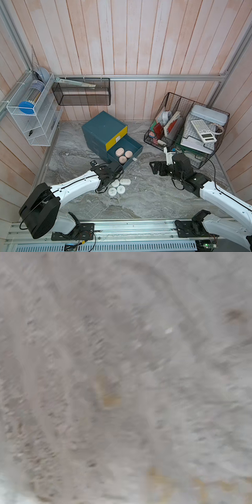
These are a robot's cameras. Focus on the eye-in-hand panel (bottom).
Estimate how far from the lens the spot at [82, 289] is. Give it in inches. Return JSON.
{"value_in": 6}
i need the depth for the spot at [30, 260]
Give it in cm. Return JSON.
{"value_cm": 14}
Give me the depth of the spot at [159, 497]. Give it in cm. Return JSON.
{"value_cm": 15}
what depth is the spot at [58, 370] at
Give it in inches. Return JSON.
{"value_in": 5}
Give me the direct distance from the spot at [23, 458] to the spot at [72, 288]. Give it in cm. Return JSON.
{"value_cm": 7}
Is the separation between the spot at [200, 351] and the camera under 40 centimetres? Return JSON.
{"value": true}
